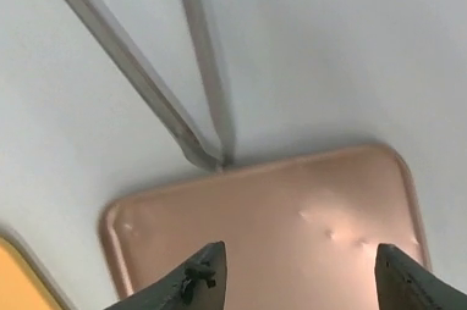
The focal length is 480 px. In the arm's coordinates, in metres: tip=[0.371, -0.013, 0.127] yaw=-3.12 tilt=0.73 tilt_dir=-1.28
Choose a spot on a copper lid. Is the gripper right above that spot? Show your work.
Copper lid: at (275, 306)
Spot straight below the gripper: (350, 192)
Offset right in the picture ≈ -0.043 m
Offset up in the picture ≈ -0.070 m
Picture right, in the arm's axes = (cos(yaw), sin(yaw)) = (cos(-3.12), sin(-3.12)) = (-1.000, -0.022)
Picture up, in the arm's axes = (-sin(yaw), cos(yaw)) = (0.022, -1.000)
Move = offset right * picture right + offset up * picture up = -0.043 * (-1.000, -0.022) + (-0.070) * (0.022, -1.000) = (0.041, 0.071) m
Goal = tip + move = (0.371, -0.013) + (0.041, 0.071) = (0.412, 0.058) m
Distance to move = sqrt(0.041^2 + 0.071^2) = 0.082 m
Lined up (within 0.02 m)? 0.082 >= 0.02, so no
